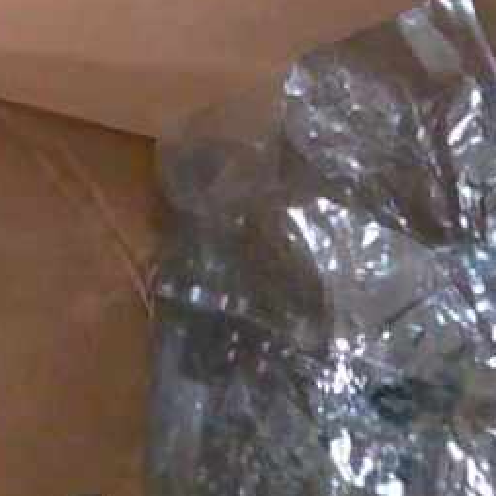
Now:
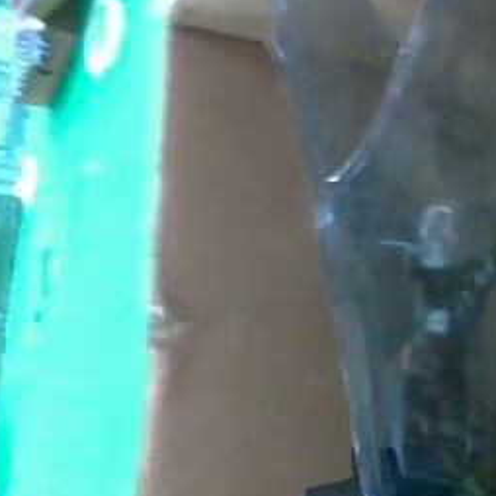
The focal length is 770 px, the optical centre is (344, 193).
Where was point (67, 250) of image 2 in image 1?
out of view
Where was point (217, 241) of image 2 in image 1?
out of view
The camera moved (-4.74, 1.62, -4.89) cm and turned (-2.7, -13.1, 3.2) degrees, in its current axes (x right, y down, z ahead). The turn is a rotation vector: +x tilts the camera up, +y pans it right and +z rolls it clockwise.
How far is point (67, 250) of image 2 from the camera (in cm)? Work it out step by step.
Same point in image 1: out of view, so can't triangulate
Estimated depth ≈ 97.9 cm
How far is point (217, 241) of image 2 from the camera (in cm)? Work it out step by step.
Same point in image 1: out of view, so can't triangulate
Estimated depth ≈ 26.2 cm
